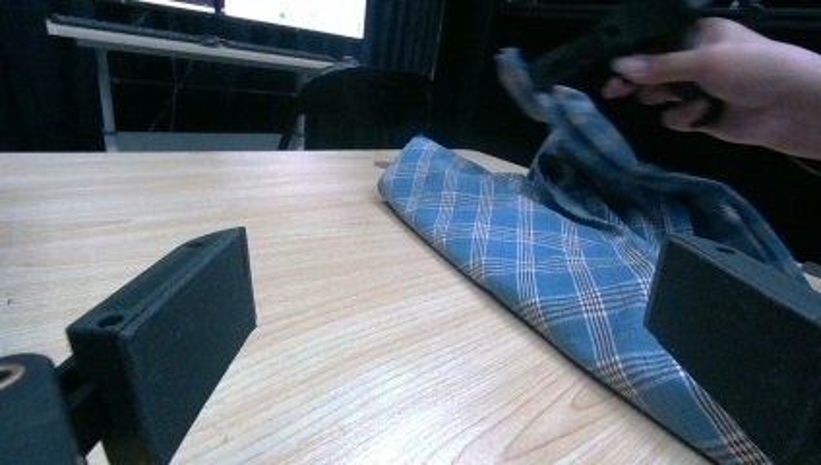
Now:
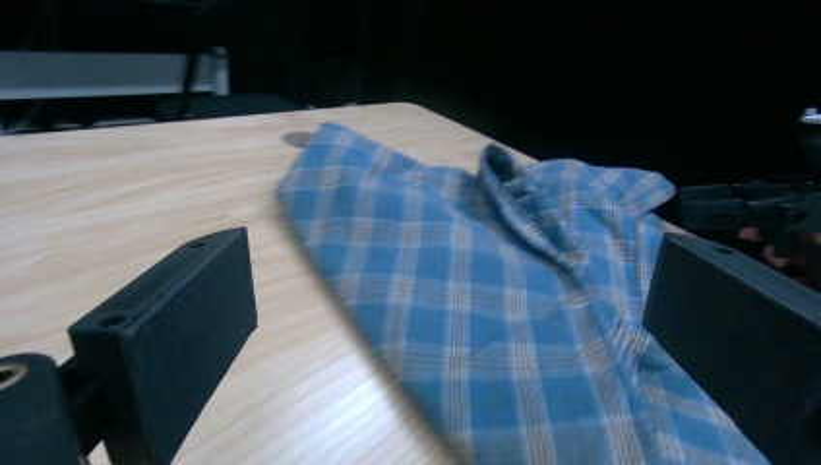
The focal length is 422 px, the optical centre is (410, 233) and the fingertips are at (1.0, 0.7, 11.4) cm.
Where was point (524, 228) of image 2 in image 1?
[574, 210]
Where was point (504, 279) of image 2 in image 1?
[559, 229]
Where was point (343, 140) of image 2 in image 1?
[430, 146]
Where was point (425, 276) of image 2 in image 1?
[498, 224]
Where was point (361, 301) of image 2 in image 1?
[449, 239]
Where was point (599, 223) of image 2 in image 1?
[633, 207]
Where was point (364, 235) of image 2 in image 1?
[450, 202]
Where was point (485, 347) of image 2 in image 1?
[547, 259]
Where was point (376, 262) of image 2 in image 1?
[460, 216]
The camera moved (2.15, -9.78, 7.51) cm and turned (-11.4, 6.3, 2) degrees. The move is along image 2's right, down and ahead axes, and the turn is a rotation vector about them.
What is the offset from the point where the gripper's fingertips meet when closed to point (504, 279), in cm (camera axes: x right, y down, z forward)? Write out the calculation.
Same point in image 1: (559, 229)
Lens distortion: small
Corrected for the turn = (559, 229) rotated by (11.4, -6.3, -2) degrees = (510, 141)
Shift in y = 141 - 279 = -138 px
Pixels from centre = 141 - 233 = -92 px
Depth = (focal length * move down - pixels from centre * move ahead) / shift = (422 * (-9.78) - (-92) * 7.51) / (-138) = (-4127.16 - (-690.92)) / (-138) = -3436.24 / (-138) = 24.9 cm
Right of the camera = (x - centre x) * depth / focal length = (504 - 410) * 24.9 / 422 = 5.5 cm
Down from the camera = (y - centre y) * depth / focal length = (279 - 233) * 24.9 / 422 = 2.7 cm
Offset = (right, down, depth) - fingertips = (5.5, 2.7, 24.9) - (1.0, 0.7, 11.4) = (4.5, 2.0, 13.5) cm
Between the fingers? no
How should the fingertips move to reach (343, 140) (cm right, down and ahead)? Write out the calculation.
Same point in image 1: (430, 146)
Lens distortion: small
Corrected for the turn = (430, 146) rotated by (11.4, -6.3, -2) degrees = (378, 53)
Shift in y = 53 - 140 = -87 px
Pixels from centre = 53 - 233 = -180 px
Depth = (focal length * move down - pixels from centre * move ahead) / shift = (422 * (-9.78) - (-180) * 7.51) / (-87) = (-4127.16 - (-1351.8)) / (-87) = -2775.36 / (-87) = 31.9 cm
Right of the camera = (x - centre x) * depth / focal length = (343 - 410) * 31.9 / 422 = -5.1 cm
Down from the camera = (y - centre y) * depth / focal length = (140 - 233) * 31.9 / 422 = -7.0 cm
Offset = (right, down, depth) - fingertips = (-5.1, -7.0, 31.9) - (1.0, 0.7, 11.4) = (-6.1, -7.7, 20.5) cm
Between the fingers? no
